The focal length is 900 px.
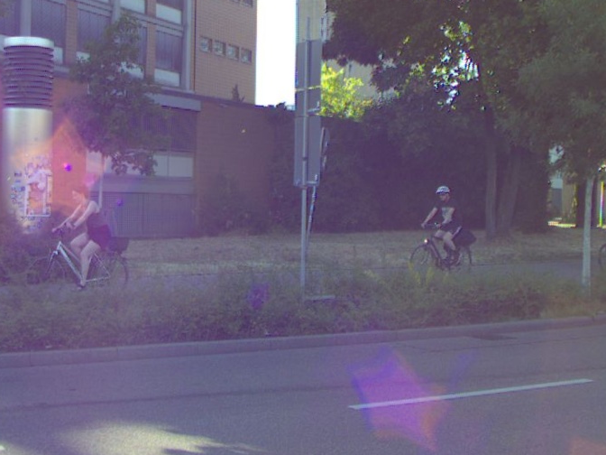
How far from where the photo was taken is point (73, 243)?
13.3 m

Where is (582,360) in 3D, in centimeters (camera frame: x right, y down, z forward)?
(292, 137, 1028)

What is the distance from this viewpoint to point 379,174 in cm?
3893

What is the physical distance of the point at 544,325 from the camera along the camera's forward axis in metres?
13.4

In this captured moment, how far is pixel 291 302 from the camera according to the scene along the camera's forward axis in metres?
11.5

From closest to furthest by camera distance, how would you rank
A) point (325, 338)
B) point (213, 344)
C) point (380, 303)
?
point (213, 344) < point (325, 338) < point (380, 303)

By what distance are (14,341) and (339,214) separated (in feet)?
88.3

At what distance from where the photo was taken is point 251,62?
194 ft

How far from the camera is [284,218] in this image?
3481 centimetres

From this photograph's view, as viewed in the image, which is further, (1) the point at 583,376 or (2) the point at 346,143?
(2) the point at 346,143

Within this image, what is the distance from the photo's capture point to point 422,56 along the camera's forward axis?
27.3m

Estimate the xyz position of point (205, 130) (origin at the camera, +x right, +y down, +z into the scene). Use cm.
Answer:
(-352, -333, 3183)

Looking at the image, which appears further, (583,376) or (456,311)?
(456,311)

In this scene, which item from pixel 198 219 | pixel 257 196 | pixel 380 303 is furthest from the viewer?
pixel 257 196

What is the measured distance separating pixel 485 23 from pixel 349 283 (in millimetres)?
12679

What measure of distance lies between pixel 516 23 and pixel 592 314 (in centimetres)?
1118

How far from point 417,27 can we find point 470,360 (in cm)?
1761

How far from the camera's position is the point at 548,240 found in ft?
93.5

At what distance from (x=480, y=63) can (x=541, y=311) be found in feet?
52.4

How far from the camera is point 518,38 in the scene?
23.8 meters

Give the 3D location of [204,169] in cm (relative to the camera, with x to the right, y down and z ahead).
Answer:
(-355, -199, 3187)

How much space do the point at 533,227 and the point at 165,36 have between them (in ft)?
83.4

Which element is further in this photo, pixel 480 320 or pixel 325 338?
pixel 480 320
